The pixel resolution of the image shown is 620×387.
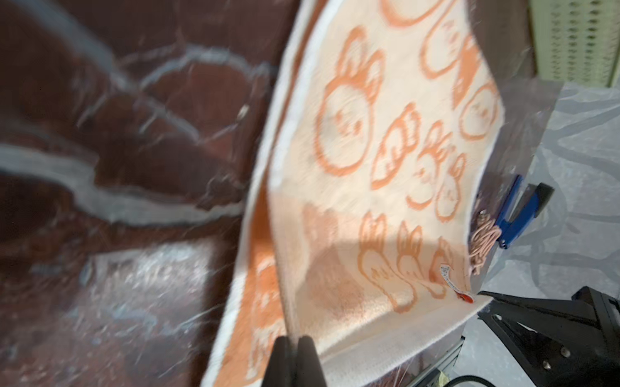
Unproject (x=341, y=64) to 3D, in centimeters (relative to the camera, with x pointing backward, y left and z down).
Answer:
(-13.7, -1.5, -5.9)

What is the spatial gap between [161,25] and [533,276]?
0.860 meters

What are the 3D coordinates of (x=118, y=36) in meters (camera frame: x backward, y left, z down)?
(-0.077, 0.055, -0.042)

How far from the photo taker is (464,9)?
21.2 centimetres

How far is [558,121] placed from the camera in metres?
0.700

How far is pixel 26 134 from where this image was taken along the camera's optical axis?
0.227ft

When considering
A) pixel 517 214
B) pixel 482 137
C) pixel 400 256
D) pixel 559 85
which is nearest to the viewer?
pixel 400 256

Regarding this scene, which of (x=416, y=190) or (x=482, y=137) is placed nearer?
(x=416, y=190)

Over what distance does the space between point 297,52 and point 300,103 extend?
0.020 m

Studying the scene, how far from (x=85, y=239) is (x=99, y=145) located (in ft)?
0.094

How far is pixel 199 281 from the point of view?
11.9cm

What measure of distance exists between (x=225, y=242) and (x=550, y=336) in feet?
0.866

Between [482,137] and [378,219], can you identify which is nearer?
[378,219]

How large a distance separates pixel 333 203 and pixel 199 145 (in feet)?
0.271

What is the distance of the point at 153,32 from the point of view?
0.082 meters

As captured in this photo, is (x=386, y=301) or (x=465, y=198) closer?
(x=386, y=301)

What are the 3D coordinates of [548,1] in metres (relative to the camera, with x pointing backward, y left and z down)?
(-0.299, -0.242, -0.184)

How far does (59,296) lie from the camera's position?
8.4 cm

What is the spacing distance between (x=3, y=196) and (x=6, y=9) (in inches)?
1.68

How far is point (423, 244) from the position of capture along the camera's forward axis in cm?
25.4

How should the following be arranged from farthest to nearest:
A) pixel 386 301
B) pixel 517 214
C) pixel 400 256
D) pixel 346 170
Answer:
pixel 517 214 → pixel 400 256 → pixel 386 301 → pixel 346 170

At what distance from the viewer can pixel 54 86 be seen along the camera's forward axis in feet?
0.230

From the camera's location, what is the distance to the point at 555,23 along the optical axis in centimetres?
32.3
